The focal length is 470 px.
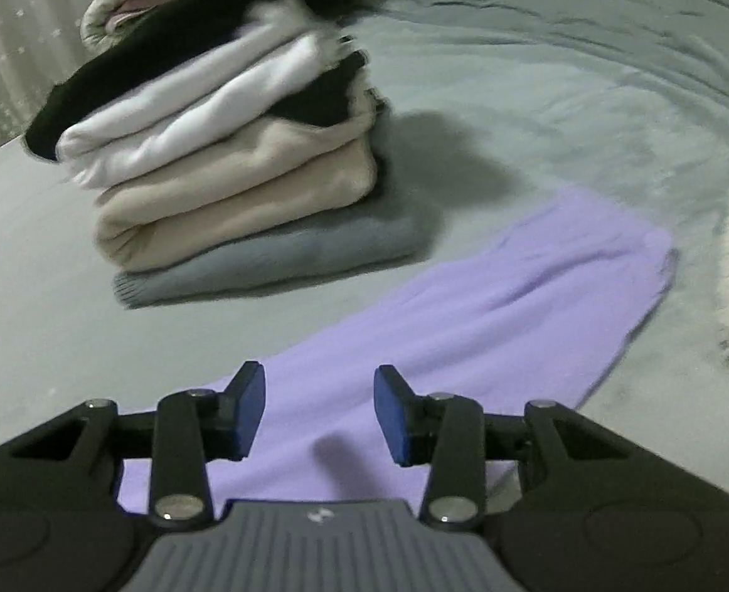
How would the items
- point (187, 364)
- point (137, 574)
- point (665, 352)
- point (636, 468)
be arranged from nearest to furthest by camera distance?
point (137, 574) < point (636, 468) < point (665, 352) < point (187, 364)

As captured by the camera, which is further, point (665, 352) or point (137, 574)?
point (665, 352)

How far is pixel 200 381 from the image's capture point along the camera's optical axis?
22.1 centimetres

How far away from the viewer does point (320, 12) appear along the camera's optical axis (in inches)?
8.06

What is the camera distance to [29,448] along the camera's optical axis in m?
0.061

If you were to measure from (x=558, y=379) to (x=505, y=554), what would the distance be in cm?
14.0

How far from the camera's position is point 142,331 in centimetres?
25.9

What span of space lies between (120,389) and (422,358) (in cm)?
16.1

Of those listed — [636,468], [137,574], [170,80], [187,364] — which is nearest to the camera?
[137,574]

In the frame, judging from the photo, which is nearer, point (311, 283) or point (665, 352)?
point (665, 352)

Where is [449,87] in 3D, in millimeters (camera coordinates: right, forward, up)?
(81, 392, 188)

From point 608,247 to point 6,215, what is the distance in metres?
0.678

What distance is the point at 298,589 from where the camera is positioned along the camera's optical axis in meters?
0.045

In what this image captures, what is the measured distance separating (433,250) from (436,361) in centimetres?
7.2

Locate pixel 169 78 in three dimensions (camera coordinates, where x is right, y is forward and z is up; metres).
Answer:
(-0.097, 0.202, 0.109)

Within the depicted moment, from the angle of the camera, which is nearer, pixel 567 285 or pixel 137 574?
pixel 137 574

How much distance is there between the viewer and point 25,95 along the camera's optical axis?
1.529 metres

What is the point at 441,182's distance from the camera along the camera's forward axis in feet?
0.960

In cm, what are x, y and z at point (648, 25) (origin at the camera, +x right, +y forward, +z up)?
(26.2, 30.8, 23.1)

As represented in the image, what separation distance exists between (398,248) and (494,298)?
0.192 feet

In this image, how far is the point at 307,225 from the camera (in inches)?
9.66

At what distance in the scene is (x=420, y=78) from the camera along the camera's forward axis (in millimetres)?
425

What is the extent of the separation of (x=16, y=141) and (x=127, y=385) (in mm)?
1126
